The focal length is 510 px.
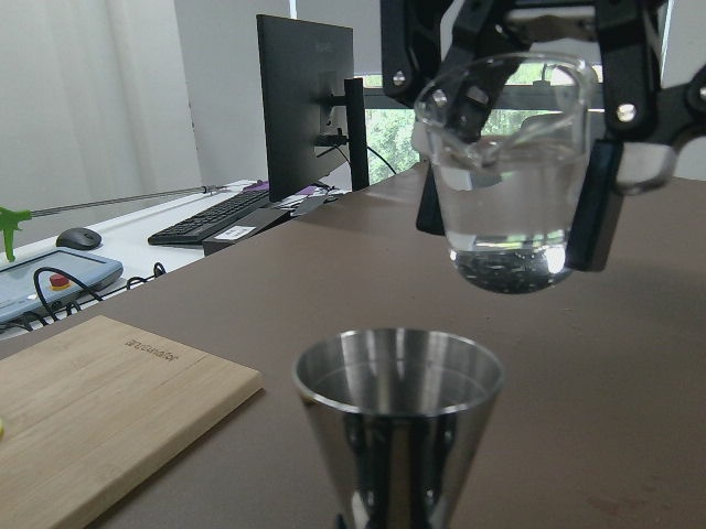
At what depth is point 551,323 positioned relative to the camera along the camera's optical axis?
1.777ft

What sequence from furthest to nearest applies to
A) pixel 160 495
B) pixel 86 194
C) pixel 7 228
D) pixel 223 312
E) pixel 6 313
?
pixel 86 194 → pixel 7 228 → pixel 6 313 → pixel 223 312 → pixel 160 495

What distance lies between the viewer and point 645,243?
751 millimetres

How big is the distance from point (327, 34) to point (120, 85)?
167.6cm

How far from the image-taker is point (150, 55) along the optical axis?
2244mm

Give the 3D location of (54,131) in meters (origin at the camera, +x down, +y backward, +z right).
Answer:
(-0.646, -2.433, -1.422)

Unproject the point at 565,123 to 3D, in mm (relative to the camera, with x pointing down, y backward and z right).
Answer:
(-39, -139, 57)

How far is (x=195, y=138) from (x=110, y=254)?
1319 millimetres

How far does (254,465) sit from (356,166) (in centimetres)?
86.8

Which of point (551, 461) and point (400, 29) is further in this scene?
point (551, 461)

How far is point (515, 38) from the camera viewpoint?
0.16m

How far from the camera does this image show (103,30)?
7.480 ft

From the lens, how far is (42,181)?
241.4 cm

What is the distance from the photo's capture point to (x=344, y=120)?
123.6 cm

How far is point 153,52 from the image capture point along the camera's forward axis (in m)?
2.23

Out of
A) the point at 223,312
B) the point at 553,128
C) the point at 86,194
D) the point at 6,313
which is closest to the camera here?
the point at 553,128

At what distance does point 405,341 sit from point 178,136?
7.679ft

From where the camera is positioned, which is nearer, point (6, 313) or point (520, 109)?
point (520, 109)

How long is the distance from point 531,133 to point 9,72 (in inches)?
107.27

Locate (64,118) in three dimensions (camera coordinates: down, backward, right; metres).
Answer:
(-0.717, -2.460, -1.390)

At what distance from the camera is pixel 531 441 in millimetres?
380

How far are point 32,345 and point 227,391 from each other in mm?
235

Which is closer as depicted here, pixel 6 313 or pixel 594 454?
pixel 594 454
